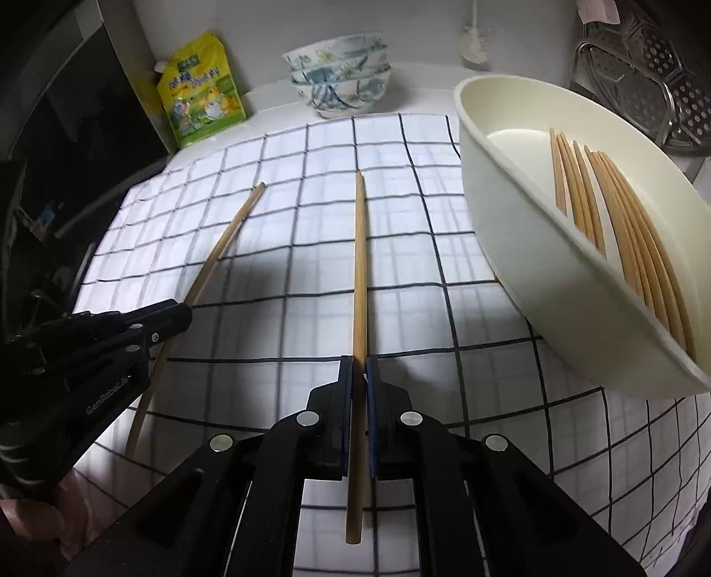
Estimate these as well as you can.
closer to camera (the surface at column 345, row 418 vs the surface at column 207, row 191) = surface at column 345, row 418
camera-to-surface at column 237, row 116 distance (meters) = 0.31
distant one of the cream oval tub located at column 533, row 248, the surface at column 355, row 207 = surface at column 355, row 207
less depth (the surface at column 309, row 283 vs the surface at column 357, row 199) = surface at column 309, row 283
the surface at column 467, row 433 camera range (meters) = 0.11
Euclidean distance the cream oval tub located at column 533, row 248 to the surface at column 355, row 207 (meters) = 0.13
